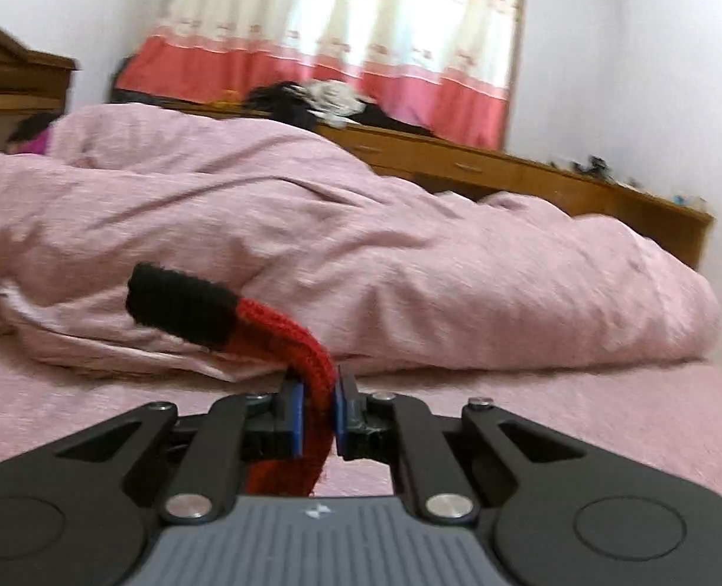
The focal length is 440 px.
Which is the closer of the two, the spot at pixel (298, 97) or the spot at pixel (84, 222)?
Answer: Closer: the spot at pixel (84, 222)
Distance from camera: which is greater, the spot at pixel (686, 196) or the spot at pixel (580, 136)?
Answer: That's the spot at pixel (580, 136).
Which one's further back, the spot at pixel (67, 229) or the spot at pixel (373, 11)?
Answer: The spot at pixel (373, 11).
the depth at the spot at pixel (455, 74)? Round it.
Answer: 2.4 m, roughly.
